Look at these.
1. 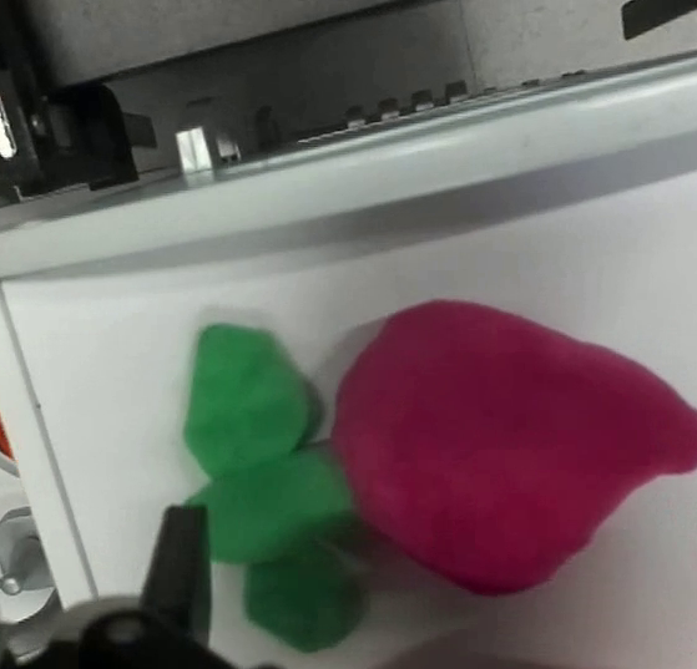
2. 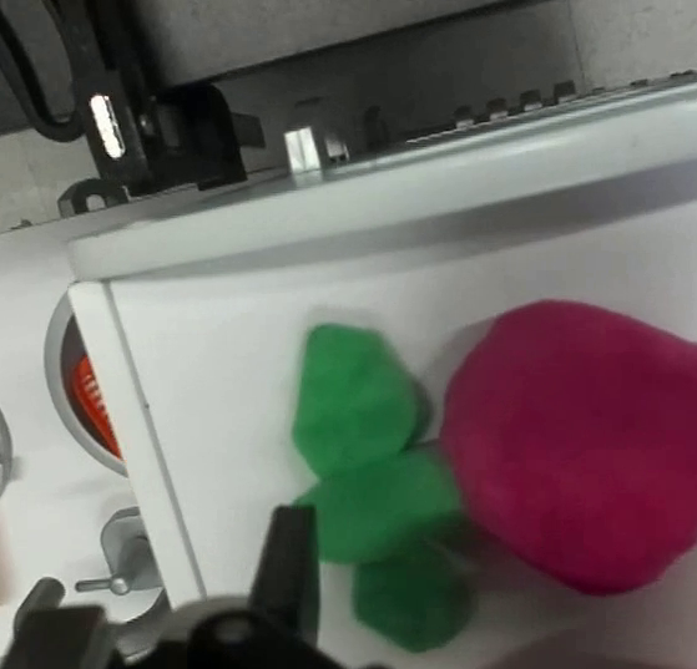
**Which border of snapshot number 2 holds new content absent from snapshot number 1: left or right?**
left

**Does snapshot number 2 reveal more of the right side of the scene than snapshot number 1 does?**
no

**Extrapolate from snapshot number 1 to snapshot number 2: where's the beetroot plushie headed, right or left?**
right

